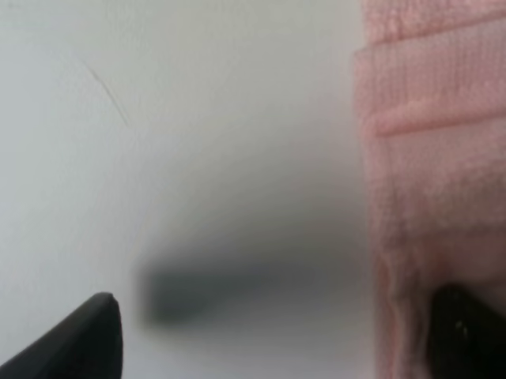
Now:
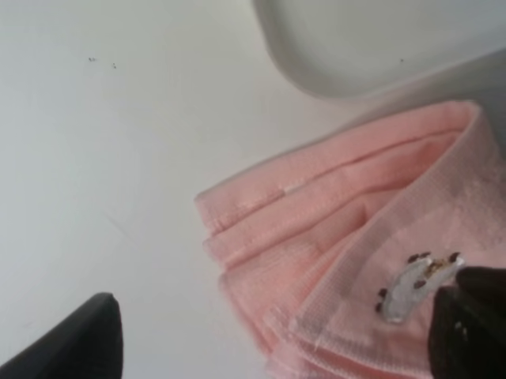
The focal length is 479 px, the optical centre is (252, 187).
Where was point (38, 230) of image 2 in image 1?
out of view
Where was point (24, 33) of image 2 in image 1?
out of view
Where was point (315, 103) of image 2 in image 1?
out of view
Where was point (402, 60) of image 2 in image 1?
out of view
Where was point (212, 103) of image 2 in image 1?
out of view
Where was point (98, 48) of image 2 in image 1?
out of view
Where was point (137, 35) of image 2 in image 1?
out of view
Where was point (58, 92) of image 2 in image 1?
out of view
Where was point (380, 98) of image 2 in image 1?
out of view
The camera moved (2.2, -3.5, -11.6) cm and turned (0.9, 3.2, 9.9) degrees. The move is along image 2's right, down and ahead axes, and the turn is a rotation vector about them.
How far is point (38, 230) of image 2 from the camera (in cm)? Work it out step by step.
In image 1: out of view, so can't triangulate
Depth ≈ 21.2 cm
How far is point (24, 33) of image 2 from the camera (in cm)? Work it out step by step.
In image 1: out of view, so can't triangulate
Depth ≈ 18.5 cm
